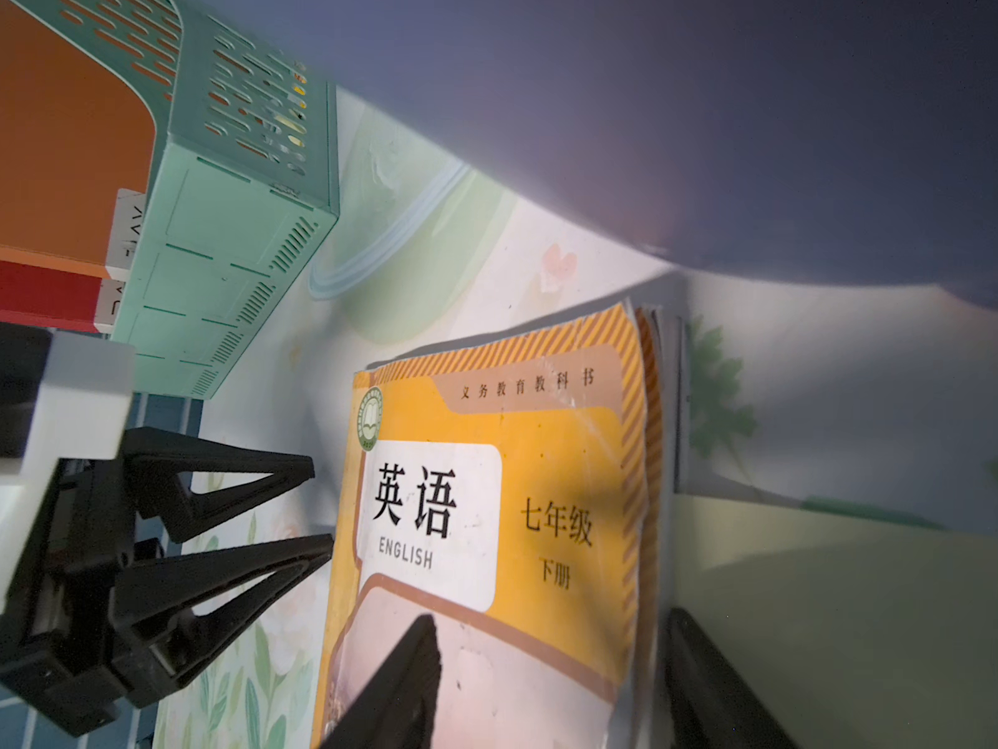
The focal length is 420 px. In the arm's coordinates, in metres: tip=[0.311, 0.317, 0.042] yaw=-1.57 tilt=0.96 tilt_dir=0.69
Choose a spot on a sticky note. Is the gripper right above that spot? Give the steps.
Sticky note: pixel (842, 615)
Where the gripper would land: (591, 605)
Offset right in the image ≈ 0.053 m
Offset up in the image ≈ 0.005 m (measured parallel to the ground, though from here the point appears below the landing spot)
Image right, in the arm's axes = (cos(yaw), sin(yaw)) = (cos(-1.57), sin(-1.57)) = (0.001, -1.000)
Image up, in the arm's axes = (-sin(yaw), cos(yaw)) = (1.000, 0.001)
Move = offset right * image right + offset up * image up = 0.053 * (0.001, -1.000) + 0.005 * (1.000, 0.001) = (0.005, -0.053) m
Goal = tip + move = (0.311, 0.317) + (0.005, -0.053) = (0.316, 0.264) m
Distance to move = sqrt(0.005^2 + (-0.053)^2) = 0.053 m
Lined up (within 0.02 m)? 0.053 >= 0.02, so no
